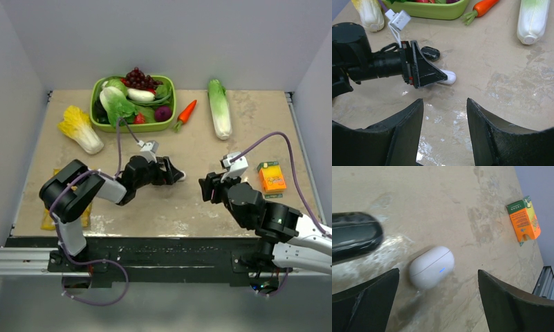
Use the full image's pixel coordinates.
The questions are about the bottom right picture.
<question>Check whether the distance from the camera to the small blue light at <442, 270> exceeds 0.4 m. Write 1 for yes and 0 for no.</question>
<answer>0</answer>
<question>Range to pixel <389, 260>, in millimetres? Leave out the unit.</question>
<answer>150</answer>
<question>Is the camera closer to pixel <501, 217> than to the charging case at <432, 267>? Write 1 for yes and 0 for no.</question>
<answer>0</answer>
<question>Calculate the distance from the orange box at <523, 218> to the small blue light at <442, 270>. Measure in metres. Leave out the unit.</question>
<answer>0.32</answer>
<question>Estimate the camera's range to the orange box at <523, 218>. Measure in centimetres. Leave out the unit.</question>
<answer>37</answer>
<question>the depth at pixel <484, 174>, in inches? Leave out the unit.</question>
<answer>13</answer>
